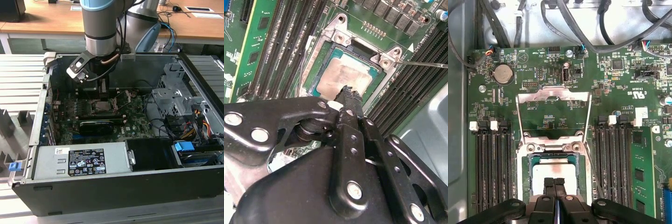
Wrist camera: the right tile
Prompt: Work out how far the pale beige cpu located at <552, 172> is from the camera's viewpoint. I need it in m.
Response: 0.182

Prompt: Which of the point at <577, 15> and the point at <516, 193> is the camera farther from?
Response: point at <577, 15>

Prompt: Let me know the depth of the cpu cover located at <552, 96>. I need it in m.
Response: 0.194

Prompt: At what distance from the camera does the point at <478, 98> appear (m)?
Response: 0.191

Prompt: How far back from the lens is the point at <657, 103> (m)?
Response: 0.204

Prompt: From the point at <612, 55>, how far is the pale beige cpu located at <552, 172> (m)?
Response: 0.138

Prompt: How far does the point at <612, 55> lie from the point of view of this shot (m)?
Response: 0.205

